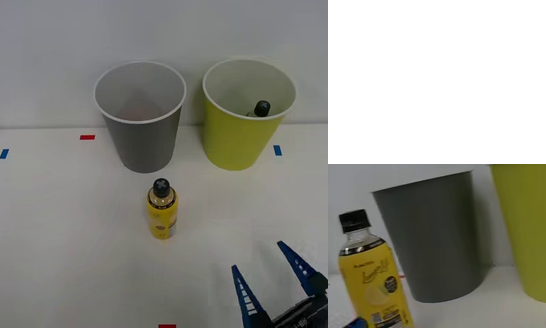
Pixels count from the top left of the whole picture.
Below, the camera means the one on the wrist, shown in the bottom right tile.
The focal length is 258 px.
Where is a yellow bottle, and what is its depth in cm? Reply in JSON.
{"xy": [377, 303], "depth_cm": 28.9}
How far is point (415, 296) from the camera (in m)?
0.522
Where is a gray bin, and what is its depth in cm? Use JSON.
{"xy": [431, 234], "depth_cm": 44.9}
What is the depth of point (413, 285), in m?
0.511
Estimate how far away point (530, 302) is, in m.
0.427
